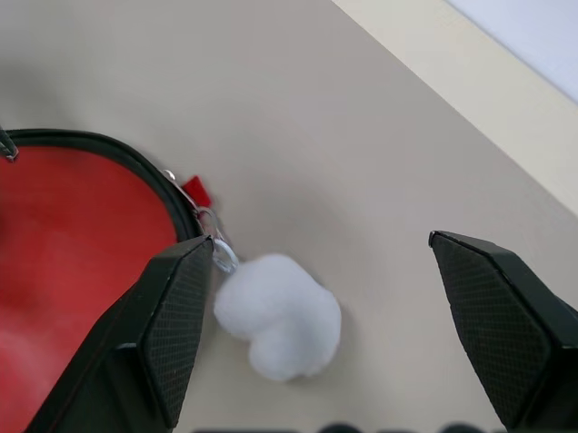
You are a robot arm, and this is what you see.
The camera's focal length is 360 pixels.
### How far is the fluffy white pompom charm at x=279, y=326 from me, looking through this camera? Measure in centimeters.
Roughly 19.6 cm from the viewpoint.

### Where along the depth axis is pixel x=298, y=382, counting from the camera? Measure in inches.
Around 7.7 in.

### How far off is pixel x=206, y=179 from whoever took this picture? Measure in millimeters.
Approximately 244 mm.

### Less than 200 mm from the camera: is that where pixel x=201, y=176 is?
no

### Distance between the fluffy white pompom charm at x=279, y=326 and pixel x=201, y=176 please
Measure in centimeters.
About 11.4 cm.

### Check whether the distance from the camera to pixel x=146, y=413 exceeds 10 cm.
no

